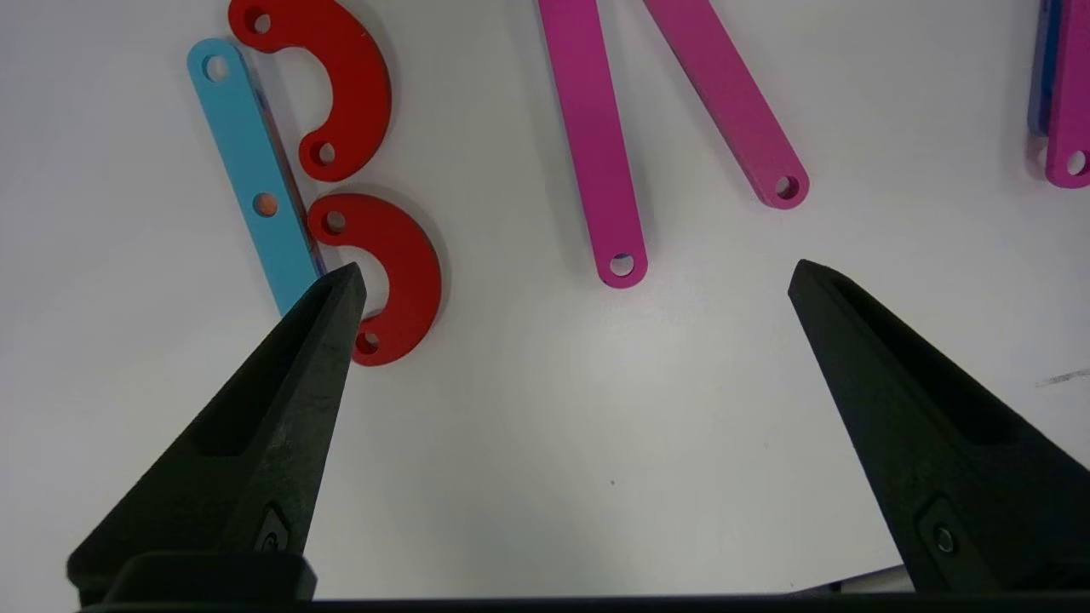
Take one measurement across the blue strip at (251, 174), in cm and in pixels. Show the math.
True span ≈ 2.2 cm
Opposite edges: (230, 182), (282, 163)
Span in pixels = sqrt((282 - 230)^2 + (182 - 163)^2) = 55 px
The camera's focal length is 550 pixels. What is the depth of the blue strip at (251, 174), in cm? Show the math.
Depth = focal length * true span / span in pixels = 550 * 2.2 / 55 = 22.0 cm
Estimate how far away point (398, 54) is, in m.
0.209
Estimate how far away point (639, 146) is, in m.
0.215
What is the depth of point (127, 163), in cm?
22.1
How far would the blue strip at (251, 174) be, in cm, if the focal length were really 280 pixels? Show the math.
Depth = focal length * true span / span in pixels = 280 * 2.2 / 55 = 11.2 cm
